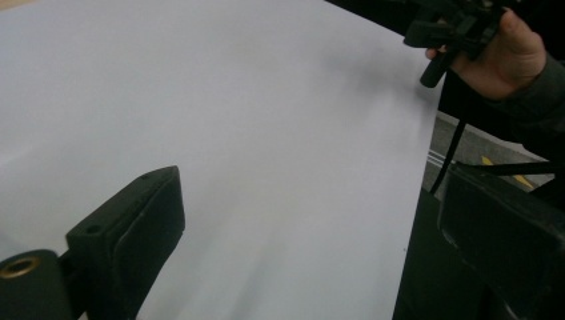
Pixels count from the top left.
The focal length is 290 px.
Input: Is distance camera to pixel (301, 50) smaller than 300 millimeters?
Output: No.
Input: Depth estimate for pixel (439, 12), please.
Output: The distance from the camera to pixel (439, 12) is 32.9 centimeters.
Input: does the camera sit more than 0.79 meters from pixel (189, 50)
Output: No.
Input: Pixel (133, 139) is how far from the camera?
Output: Measured from the camera, pixel (133, 139) is 26.3 centimeters away.
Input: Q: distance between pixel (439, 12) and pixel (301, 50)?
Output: Between pixel (439, 12) and pixel (301, 50), the distance is 17.6 centimeters.
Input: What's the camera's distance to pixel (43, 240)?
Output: Measured from the camera, pixel (43, 240) is 19.8 centimeters away.
